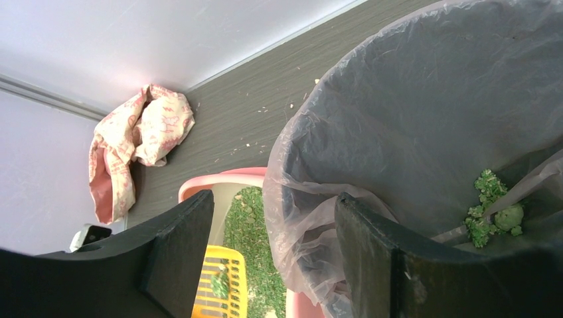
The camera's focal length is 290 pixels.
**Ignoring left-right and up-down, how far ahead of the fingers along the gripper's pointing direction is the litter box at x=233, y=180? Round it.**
Approximately 16 centimetres.

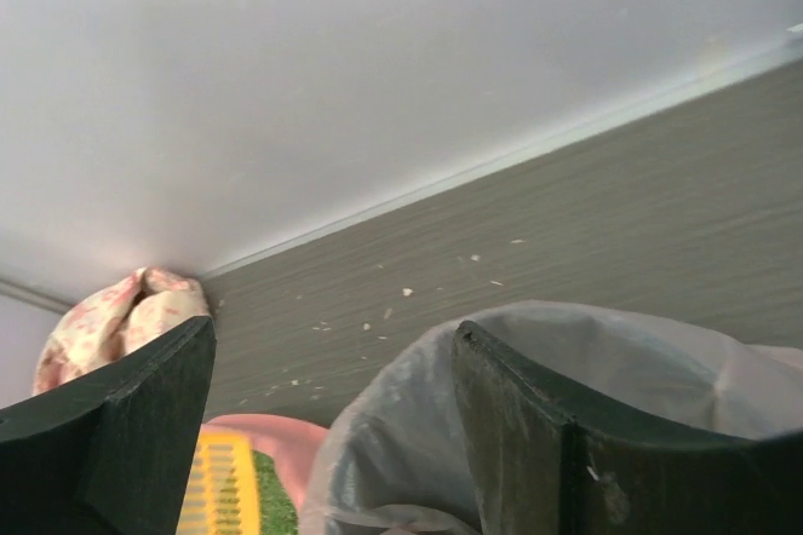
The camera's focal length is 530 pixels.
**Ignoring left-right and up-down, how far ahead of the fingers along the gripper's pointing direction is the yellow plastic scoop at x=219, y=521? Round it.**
Approximately 2 centimetres.

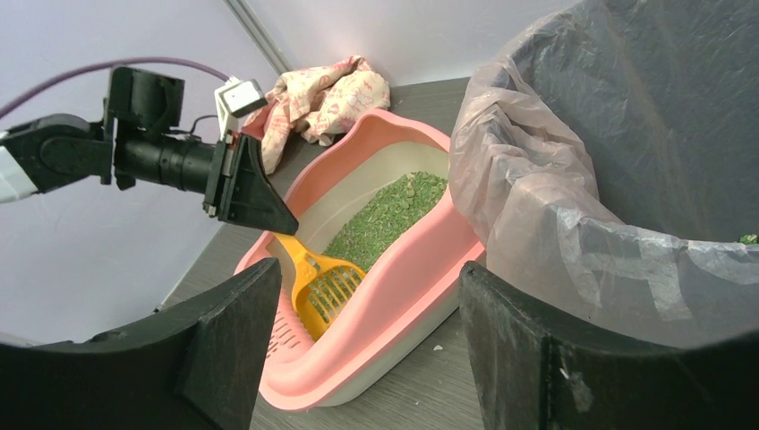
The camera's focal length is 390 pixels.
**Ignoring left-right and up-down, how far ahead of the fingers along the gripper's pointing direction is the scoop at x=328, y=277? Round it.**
Approximately 17 centimetres.

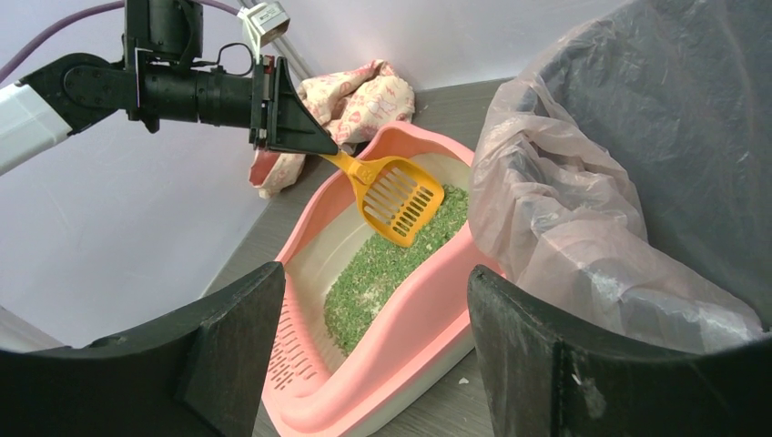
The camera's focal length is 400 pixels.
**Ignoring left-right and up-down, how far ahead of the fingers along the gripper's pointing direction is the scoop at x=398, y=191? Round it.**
Approximately 30 centimetres.

